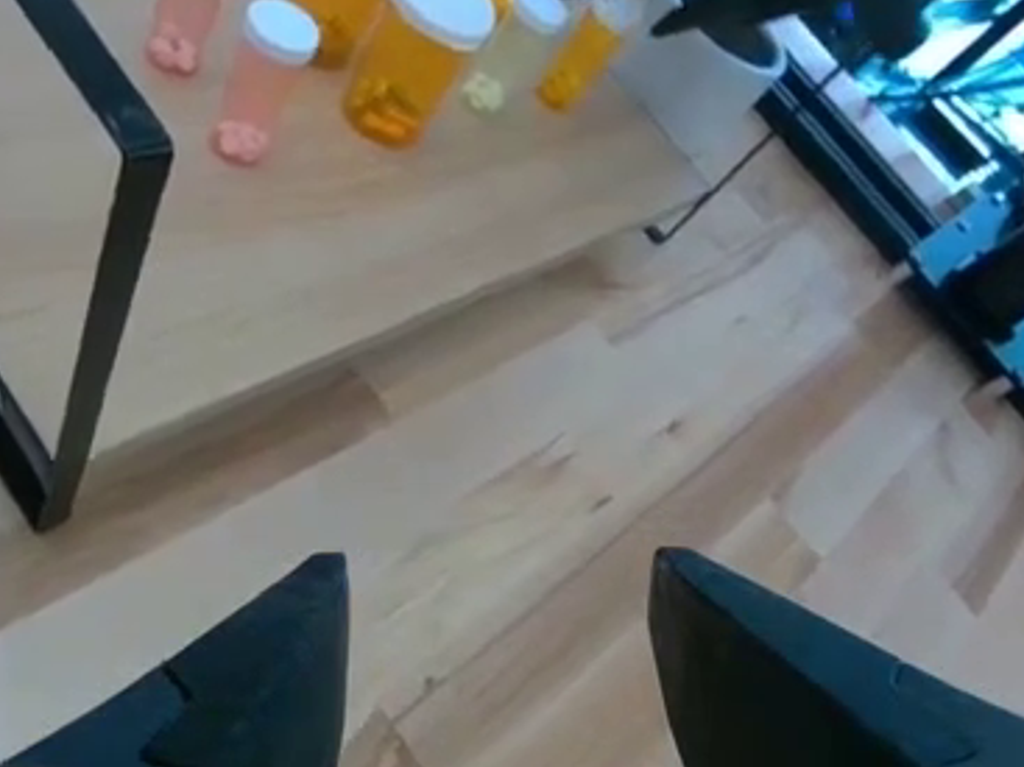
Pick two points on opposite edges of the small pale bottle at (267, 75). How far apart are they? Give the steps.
Physical size ≈ 6.3 cm
Opposite edges: (244, 163), (288, 1)
Size in pixels = √((288 − 244)² + (163 − 1)²) = 168 px
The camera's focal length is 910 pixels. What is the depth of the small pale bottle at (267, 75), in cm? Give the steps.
Distance = focal length × physical size ÷ size in pixels = 910 × 6.3 ÷ 168 = 34.1 cm
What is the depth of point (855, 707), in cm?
6.6
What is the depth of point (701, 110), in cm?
58.5
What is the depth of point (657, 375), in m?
0.492
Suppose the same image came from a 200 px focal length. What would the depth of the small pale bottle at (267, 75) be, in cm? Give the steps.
Distance = focal length × physical size ÷ size in pixels = 200 × 6.3 ÷ 168 = 7.5 cm
